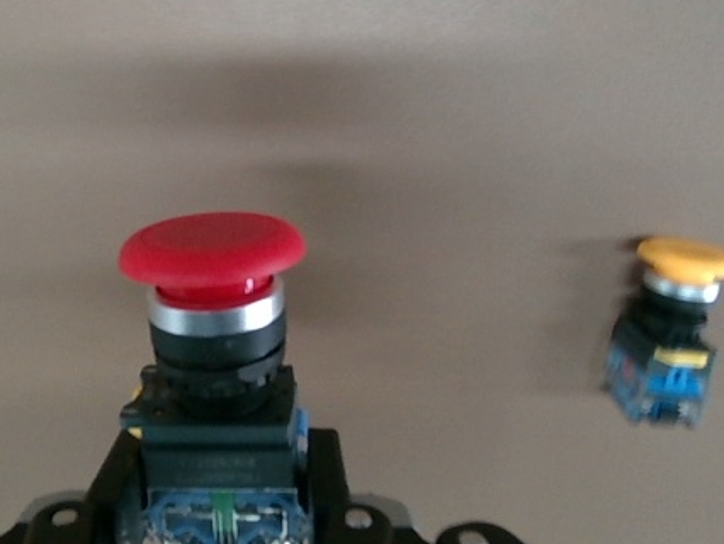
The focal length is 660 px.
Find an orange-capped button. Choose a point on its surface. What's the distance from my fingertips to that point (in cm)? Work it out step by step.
Where the fingertips would meet: pixel (232, 468), depth ≈ 16.4 cm
Orange-capped button: pixel (672, 330), depth ≈ 28.5 cm
Ahead = object depth - fingertip depth = 28.5 - 16.4 = 12.1 cm
Right of the fingertips ≈ 18.4 cm
Down from the fingertips ≈ -1.5 cm
Distance = √(ahead² + right² + down²) = √(12.1² + 18.4² + (-1.5)²) = 22.1 cm
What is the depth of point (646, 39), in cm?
27.6
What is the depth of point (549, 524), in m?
0.350
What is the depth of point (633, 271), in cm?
30.7
